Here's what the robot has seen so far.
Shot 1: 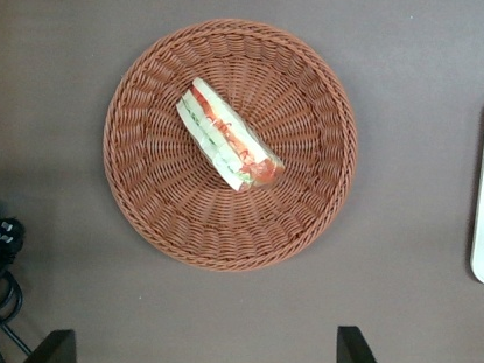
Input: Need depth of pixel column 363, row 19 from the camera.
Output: 0.552 meters
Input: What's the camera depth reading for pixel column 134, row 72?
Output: 0.513 meters
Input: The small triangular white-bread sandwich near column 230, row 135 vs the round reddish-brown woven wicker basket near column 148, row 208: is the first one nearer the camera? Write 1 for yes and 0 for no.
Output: 1
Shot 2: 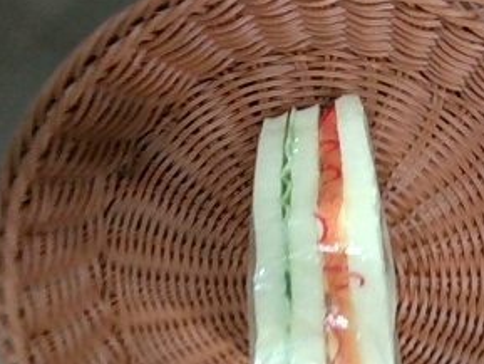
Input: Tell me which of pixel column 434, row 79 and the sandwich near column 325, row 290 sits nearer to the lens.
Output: the sandwich near column 325, row 290
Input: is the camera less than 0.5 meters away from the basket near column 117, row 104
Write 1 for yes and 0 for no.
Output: 1
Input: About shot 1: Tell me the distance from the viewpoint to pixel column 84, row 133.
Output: 0.579 meters
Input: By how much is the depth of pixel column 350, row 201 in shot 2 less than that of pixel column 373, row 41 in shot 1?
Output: 0.310 meters
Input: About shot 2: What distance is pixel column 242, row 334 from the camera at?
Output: 0.325 meters
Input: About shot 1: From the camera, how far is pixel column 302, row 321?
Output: 0.626 meters
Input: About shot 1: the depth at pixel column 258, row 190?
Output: 0.580 meters
